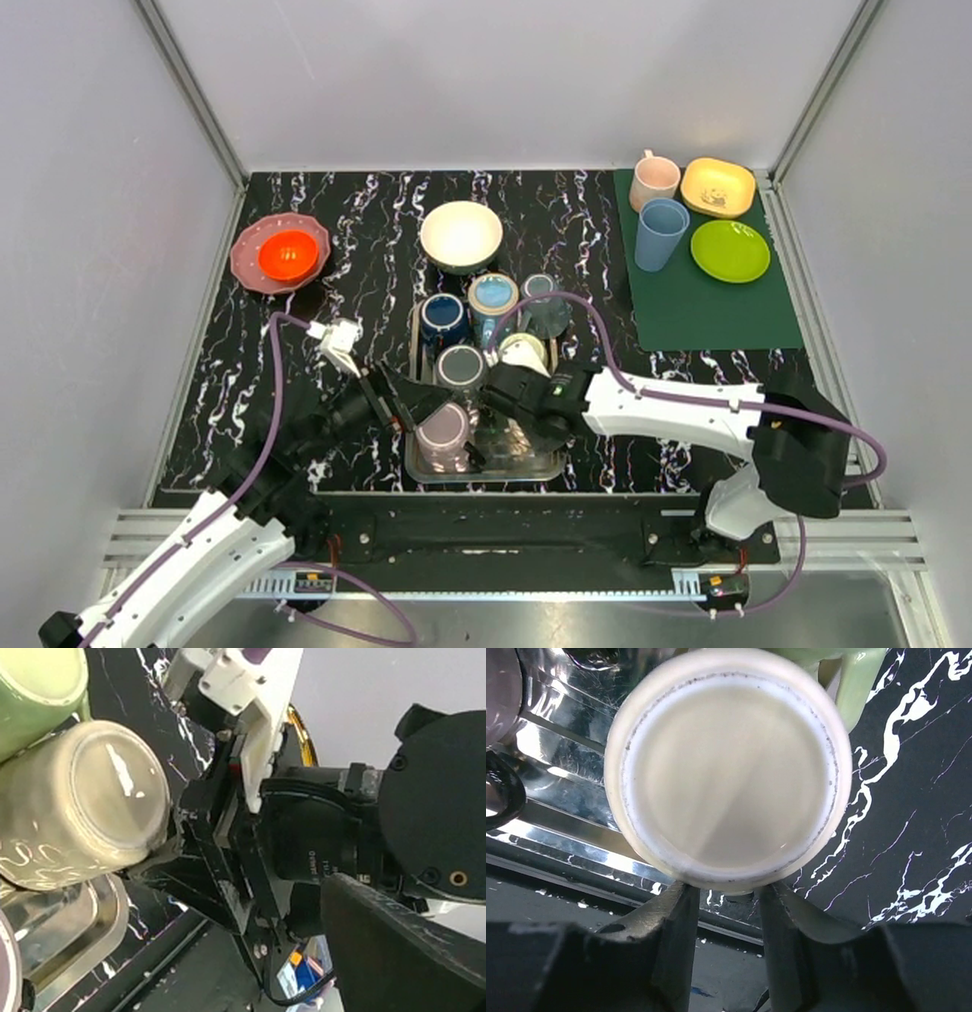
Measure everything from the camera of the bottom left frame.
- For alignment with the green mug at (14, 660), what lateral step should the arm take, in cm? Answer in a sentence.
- Taken left-right from the claw, the green mug at (14, 660) is located 7.5 cm left.
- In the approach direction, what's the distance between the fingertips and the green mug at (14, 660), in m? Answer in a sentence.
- To be level with the green mug at (14, 660), the gripper must still advance 0.155 m.
